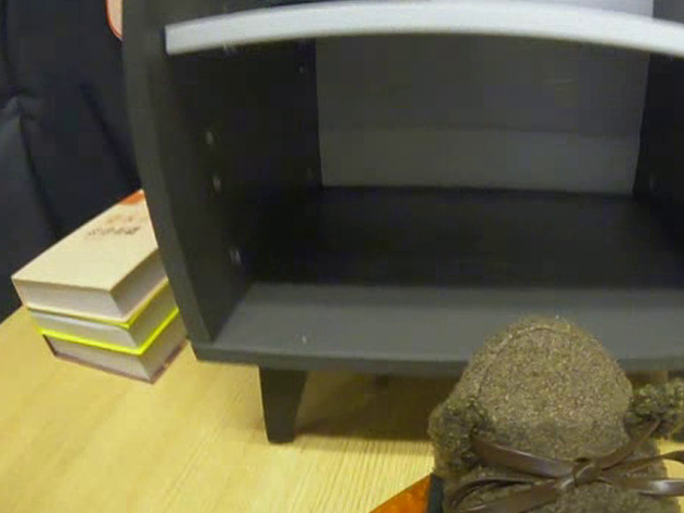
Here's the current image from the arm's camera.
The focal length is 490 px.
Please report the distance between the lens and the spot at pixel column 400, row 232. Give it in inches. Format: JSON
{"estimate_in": 14.9}
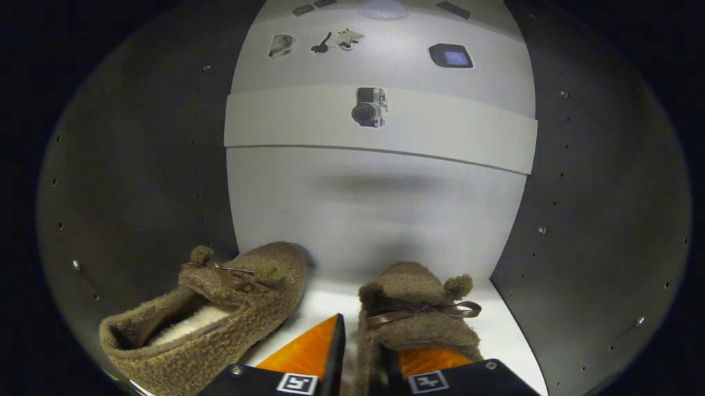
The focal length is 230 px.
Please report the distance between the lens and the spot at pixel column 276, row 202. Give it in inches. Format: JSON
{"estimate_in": 9.2}
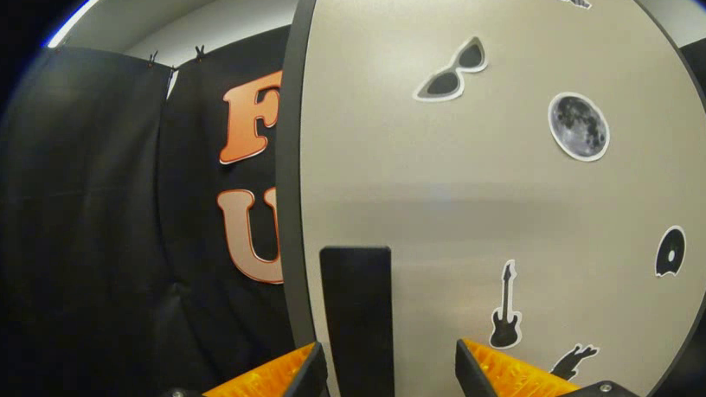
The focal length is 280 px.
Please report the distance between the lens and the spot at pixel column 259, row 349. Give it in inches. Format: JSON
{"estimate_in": 29.2}
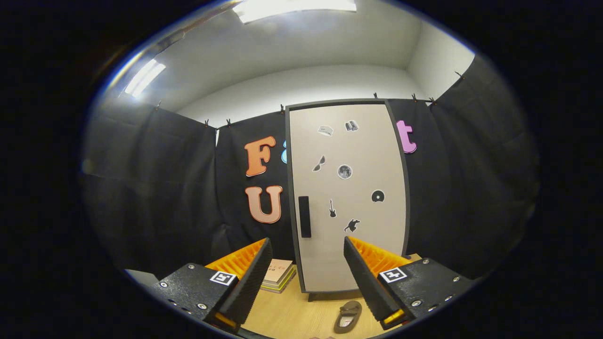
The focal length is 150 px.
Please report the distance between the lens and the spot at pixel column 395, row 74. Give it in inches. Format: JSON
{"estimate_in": 51.6}
